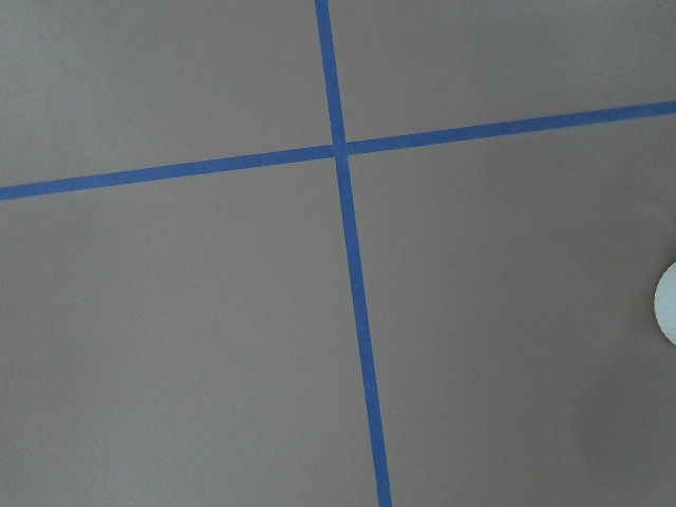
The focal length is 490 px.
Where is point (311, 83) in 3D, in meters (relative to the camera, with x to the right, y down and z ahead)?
(-0.021, -0.133, 0.378)

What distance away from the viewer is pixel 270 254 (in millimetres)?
377

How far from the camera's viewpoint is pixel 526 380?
37.5 centimetres

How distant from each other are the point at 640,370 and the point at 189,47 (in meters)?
0.425

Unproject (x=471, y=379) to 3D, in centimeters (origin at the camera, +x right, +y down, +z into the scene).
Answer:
(10.2, 9.4, 37.5)

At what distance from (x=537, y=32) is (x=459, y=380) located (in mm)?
274

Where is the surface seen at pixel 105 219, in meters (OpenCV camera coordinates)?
(-0.180, -0.029, 0.379)

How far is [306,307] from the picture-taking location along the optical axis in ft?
1.235

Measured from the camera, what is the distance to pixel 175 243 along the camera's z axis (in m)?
0.378

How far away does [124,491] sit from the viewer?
1.240 feet

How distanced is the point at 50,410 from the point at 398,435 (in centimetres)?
27.0

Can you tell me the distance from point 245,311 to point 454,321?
16.0cm

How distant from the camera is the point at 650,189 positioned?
0.374m

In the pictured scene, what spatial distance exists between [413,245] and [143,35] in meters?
0.264

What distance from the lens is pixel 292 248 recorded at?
1.237 feet

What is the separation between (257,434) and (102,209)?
8.26 inches

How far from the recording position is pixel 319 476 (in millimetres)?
376

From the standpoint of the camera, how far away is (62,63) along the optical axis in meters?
0.380
